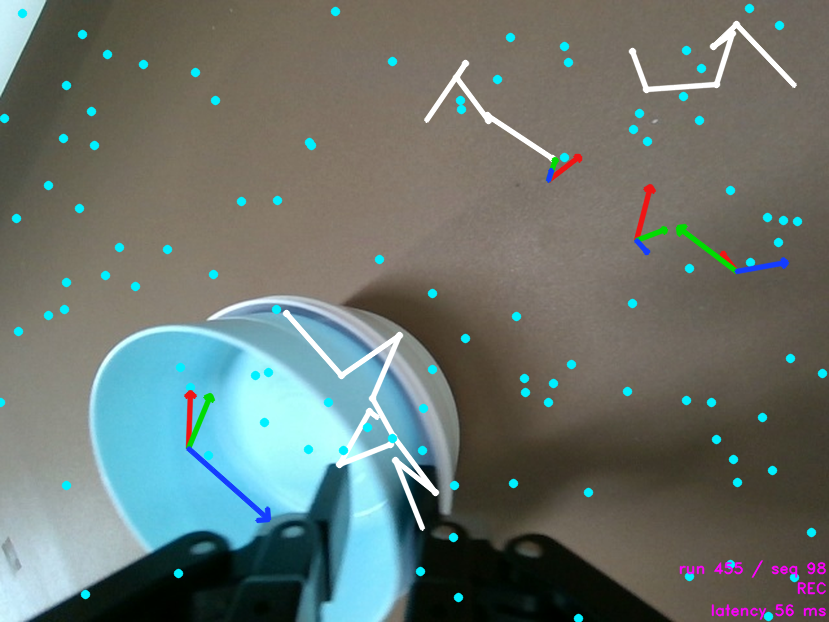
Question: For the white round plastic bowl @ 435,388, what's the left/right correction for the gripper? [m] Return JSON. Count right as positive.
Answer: {"right_m": 0.018}

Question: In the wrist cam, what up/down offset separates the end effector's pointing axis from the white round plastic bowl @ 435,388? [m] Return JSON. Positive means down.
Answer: {"down_m": -0.029}

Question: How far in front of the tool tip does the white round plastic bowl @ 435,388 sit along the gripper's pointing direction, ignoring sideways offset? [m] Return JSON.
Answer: {"answer_m": 0.028}

